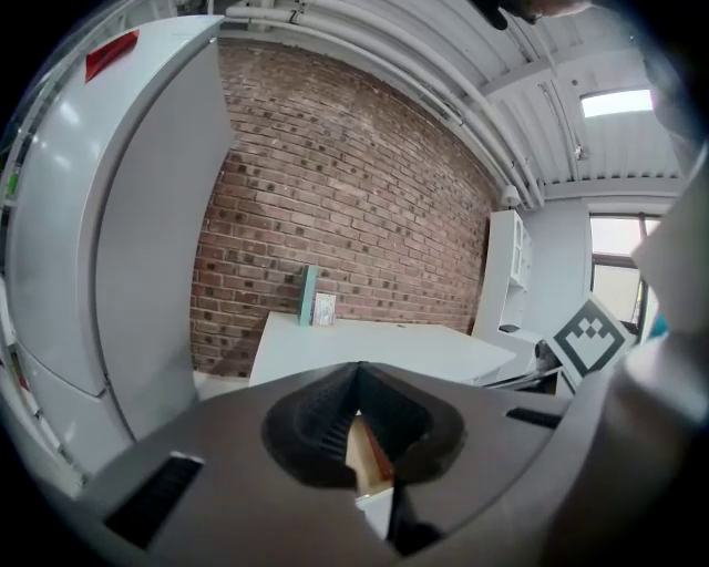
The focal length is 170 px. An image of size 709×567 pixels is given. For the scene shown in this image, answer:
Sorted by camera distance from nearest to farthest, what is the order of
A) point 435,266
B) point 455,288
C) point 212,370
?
point 212,370 → point 435,266 → point 455,288

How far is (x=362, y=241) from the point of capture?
34.66 inches

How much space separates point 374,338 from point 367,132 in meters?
1.14

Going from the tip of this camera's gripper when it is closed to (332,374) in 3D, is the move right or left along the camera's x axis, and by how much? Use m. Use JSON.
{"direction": "left", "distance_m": 0.020}

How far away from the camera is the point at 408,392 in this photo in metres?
0.07

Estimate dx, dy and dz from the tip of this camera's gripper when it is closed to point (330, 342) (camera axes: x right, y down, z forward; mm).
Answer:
(-89, 148, 442)

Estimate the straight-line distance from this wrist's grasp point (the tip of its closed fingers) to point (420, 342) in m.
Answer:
0.72

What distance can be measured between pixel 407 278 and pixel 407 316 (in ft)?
0.83

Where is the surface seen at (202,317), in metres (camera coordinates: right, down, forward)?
(-0.686, 0.150, 0.594)

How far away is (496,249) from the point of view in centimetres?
128.0

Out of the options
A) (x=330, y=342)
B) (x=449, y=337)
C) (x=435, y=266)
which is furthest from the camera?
(x=435, y=266)

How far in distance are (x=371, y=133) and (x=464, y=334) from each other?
4.697ft

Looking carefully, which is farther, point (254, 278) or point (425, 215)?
point (425, 215)

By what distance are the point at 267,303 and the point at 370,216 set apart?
693mm

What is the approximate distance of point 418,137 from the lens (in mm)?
945

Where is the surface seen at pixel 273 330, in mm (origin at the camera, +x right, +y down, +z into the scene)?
(-280, 161, 533)

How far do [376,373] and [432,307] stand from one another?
1.24 m

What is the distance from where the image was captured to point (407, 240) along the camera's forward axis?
100.3 cm

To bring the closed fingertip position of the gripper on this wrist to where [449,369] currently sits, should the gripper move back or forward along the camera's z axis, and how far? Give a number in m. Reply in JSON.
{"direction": "forward", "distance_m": 0.377}

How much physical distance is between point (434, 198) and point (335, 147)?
76.5cm

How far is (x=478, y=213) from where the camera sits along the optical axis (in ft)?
4.36

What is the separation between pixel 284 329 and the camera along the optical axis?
564 mm

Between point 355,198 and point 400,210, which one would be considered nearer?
point 355,198

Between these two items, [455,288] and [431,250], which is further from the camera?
[455,288]

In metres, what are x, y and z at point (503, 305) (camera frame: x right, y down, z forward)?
(1.321, 0.187, 1.186)

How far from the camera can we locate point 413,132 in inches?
36.35

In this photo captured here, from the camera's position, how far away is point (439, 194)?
42.50 inches
